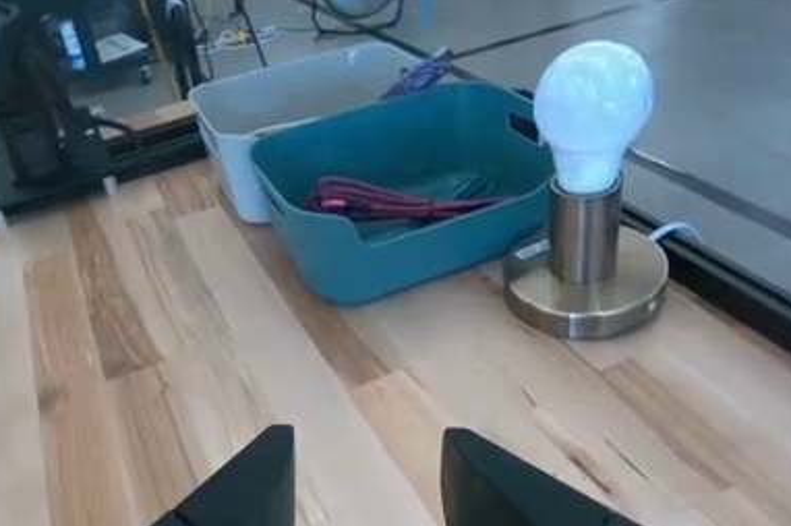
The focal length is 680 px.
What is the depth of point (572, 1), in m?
3.749
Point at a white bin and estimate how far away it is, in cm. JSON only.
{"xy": [311, 88], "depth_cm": 62.7}
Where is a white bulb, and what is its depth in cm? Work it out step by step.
Position in the image: (597, 83)
Opposite edges: (537, 89), (634, 137)
Span in pixels = √((634 − 537)² + (137 − 89)²) = 108 px
Physical span ≈ 5.5 cm
Depth = focal length × physical span ÷ span in pixels = 680 × 5.5 ÷ 108 = 34.6 cm
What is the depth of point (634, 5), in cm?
356.6
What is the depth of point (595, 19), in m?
3.515
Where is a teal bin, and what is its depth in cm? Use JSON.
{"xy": [431, 141], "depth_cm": 53.9}
